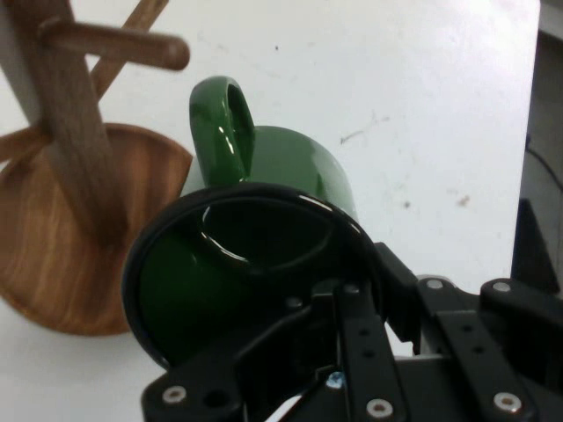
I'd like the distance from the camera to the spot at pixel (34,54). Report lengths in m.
0.174 meters
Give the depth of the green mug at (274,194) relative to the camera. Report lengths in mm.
159 millimeters
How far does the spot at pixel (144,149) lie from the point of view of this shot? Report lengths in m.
0.356 meters
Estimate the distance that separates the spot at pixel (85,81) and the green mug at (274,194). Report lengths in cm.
9.4 centimeters
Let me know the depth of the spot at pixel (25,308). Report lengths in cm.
30.6 centimeters
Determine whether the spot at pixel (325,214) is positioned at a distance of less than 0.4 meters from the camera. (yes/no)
yes
